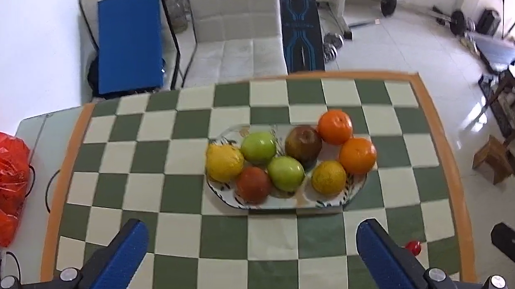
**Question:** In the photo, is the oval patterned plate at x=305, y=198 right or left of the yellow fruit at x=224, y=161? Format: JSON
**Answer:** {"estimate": "right"}

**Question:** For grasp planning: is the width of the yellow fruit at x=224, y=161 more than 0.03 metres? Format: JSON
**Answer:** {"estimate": true}

